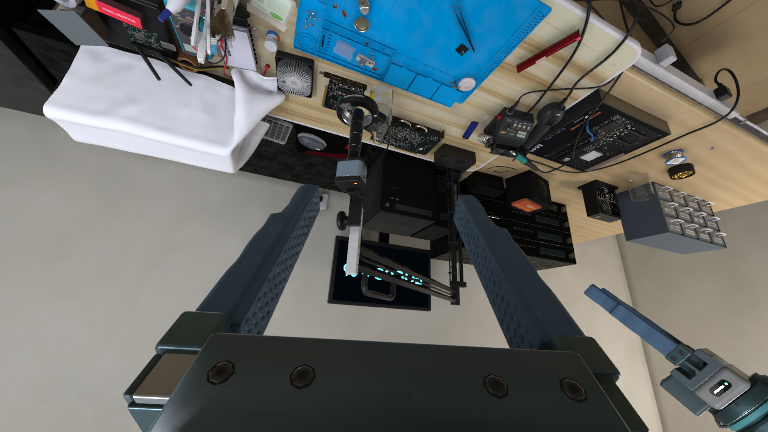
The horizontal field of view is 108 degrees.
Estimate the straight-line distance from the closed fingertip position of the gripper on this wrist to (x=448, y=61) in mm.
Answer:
618

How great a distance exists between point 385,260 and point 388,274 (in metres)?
0.030

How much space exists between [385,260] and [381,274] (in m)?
0.032

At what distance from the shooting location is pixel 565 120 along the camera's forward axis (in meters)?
0.802

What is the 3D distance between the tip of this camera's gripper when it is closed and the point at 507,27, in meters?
0.606

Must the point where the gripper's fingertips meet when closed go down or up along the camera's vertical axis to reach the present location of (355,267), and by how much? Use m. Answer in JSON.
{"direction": "down", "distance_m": 0.088}

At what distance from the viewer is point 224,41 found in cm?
61.3

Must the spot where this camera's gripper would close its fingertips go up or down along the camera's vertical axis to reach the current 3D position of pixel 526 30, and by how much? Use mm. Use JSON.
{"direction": "up", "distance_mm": 371}

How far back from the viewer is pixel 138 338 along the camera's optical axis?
1.026 meters

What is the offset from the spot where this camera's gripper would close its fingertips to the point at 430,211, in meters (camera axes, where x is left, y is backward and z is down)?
(-0.175, -0.904, -0.009)

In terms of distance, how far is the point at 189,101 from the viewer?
2.200ft

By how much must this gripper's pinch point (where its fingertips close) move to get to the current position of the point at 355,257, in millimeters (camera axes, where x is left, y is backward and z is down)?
(47, -275, 73)

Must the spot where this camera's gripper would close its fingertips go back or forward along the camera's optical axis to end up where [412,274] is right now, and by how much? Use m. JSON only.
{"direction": "forward", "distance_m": 0.483}

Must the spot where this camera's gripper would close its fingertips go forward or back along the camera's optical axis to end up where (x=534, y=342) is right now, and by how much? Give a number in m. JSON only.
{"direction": "back", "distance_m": 0.088}

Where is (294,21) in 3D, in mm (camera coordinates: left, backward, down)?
(187, -589, -407)

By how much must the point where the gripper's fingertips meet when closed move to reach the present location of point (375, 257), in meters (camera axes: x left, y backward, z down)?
(0.018, -0.338, 0.082)

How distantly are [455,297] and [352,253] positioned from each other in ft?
2.044

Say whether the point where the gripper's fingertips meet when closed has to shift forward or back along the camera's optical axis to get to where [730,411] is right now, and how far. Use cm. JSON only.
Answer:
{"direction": "forward", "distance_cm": 10.2}

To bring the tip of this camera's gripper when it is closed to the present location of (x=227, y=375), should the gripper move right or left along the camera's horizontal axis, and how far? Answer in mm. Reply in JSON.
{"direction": "left", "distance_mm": 31}

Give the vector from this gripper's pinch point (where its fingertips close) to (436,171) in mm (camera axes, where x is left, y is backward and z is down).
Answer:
(-222, -1034, -182)
